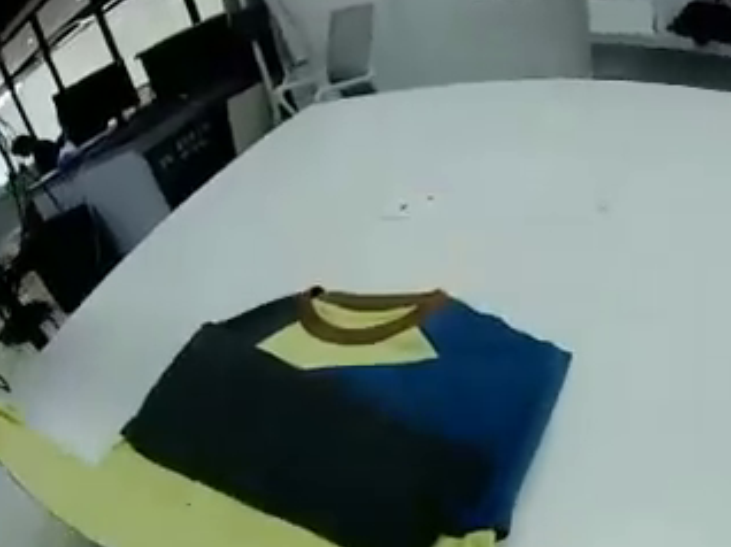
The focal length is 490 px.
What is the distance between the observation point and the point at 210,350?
1.434ft

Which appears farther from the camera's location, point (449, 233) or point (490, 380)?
point (449, 233)

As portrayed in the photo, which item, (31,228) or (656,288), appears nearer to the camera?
(656,288)

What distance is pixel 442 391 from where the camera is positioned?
0.325 m

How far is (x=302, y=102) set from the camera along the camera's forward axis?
8.346 ft

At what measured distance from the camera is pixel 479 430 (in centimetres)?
28.9

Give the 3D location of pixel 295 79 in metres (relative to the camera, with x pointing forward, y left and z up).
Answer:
(2.496, 0.387, 1.078)

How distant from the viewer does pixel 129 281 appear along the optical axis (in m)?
0.663

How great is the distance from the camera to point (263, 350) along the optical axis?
416 mm

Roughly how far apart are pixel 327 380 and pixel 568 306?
20.1 cm

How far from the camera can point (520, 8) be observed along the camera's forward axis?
2.199 meters

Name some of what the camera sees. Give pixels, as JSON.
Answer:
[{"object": "sleeve", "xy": [157, 520]}]

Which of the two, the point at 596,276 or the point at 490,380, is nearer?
the point at 490,380

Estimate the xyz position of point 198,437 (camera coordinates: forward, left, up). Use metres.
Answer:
(0.351, 0.134, -0.124)

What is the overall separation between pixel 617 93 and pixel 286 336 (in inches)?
30.72

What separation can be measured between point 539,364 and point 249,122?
2.494 m

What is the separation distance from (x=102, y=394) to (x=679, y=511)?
1.730 ft

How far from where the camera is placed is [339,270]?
50.3 centimetres
